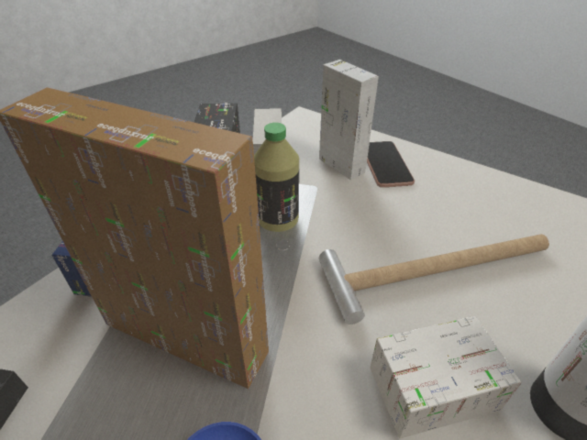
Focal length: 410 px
The distance of the box at (347, 117) from pixel (404, 408) is about 46 centimeters.
The distance of the hammer at (415, 269) from pixel (398, 157) is about 30 centimeters.
The distance of pixel (367, 78) from pixel (14, 223) is about 180 centimeters.
The distance of pixel (116, 328) from the bottle at (277, 181) is about 29 centimeters.
The distance of pixel (393, 255) from pixel (569, 375) is about 27 centimeters.
Seen from the camera, the box at (347, 117) lies at a depth of 69 centimeters.
The estimated depth of pixel (116, 328) from the camera is 52 centimeters.
Given pixel (569, 375) and pixel (14, 223), the farther one from the lens is pixel (14, 223).
